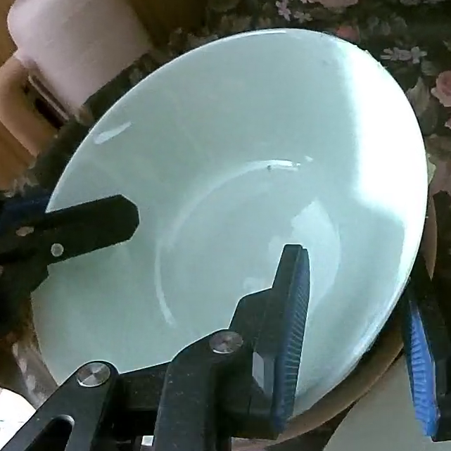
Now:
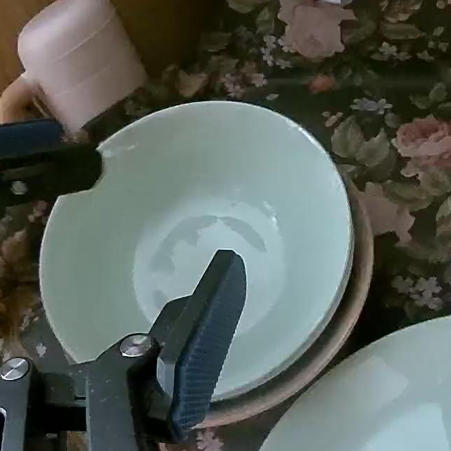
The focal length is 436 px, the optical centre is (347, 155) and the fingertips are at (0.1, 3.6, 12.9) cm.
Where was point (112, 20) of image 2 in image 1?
out of view
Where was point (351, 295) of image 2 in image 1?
[420, 263]
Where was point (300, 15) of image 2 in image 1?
out of view
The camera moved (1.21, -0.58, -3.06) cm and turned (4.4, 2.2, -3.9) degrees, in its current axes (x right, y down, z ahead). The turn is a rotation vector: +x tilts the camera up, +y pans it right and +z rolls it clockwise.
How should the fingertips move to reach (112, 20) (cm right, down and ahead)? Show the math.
Match in image 1: out of view, so can't triangulate
Depth by eye ≈ 26.5 cm
Right of the camera ≈ -16.6 cm
Down from the camera ≈ -9.6 cm
Offset = (right, down, depth) - fingertips = (-16.6, -9.6, 26.5) - (0.1, 3.6, 12.9) = (-16.7, -13.2, 13.6) cm
If I closed now, would that point be between the fingertips? no
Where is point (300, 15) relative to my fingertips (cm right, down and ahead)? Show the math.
Match in image 1: out of view, so can't triangulate
Depth by eye ≈ 30.1 cm
Right of the camera ≈ -3.4 cm
Down from the camera ≈ -10.0 cm
Offset = (right, down, depth) - fingertips = (-3.4, -10.0, 30.1) - (0.1, 3.6, 12.9) = (-3.5, -13.6, 17.2) cm
If I closed now, would that point be between the fingertips? no
